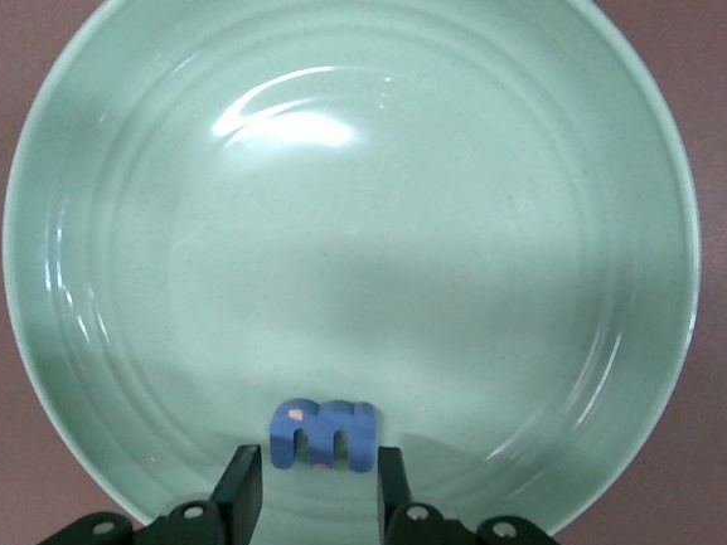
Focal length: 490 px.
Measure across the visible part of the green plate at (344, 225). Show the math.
Real size: about 19.7 cm
Edge pixels: (8, 297), (697, 297)
Size in pixels = 697 - 8 = 689 px
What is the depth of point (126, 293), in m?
0.17
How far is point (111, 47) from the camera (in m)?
0.13
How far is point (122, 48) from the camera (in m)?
0.14
